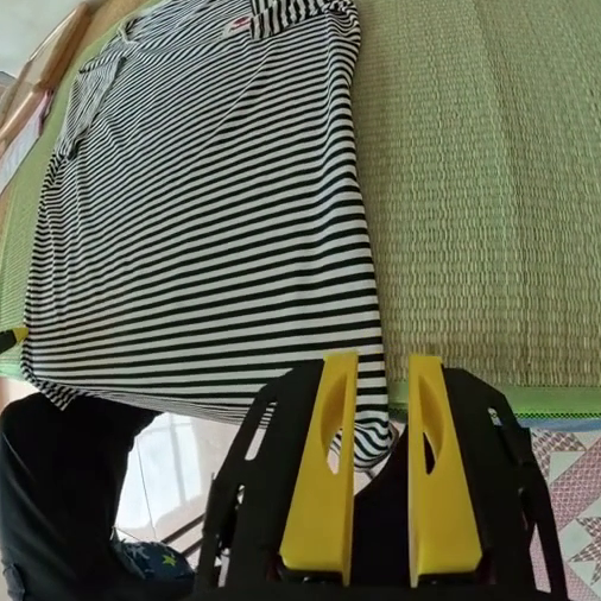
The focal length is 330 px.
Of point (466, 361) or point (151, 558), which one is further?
point (151, 558)

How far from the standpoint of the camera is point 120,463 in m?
0.556

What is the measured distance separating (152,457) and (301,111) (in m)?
1.398

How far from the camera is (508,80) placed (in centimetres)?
21.5

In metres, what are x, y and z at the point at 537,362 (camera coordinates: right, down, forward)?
(0.145, 0.034, 0.168)

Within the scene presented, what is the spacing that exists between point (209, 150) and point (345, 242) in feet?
0.658

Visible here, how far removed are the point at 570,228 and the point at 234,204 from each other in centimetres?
27.0

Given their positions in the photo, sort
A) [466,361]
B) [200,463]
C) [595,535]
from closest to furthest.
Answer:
[466,361]
[595,535]
[200,463]

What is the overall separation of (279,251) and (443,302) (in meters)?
0.130

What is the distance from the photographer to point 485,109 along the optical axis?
0.219 metres

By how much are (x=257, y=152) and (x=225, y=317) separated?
153mm

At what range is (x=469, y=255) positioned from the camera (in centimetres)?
20.3

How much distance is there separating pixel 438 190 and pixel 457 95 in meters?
0.096

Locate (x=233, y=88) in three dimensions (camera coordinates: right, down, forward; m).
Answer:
(-0.086, -0.240, 0.349)

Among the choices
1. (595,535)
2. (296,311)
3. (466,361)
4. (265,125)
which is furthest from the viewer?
(595,535)

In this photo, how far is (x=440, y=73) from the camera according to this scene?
244mm

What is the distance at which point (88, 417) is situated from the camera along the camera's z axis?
507 millimetres

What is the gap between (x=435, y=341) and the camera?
201 millimetres

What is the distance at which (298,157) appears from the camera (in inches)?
10.98

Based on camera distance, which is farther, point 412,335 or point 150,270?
point 150,270

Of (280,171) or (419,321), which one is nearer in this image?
(419,321)

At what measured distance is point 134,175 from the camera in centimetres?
39.8

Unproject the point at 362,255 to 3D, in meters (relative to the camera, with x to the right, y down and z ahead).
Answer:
(0.041, -0.031, 0.225)
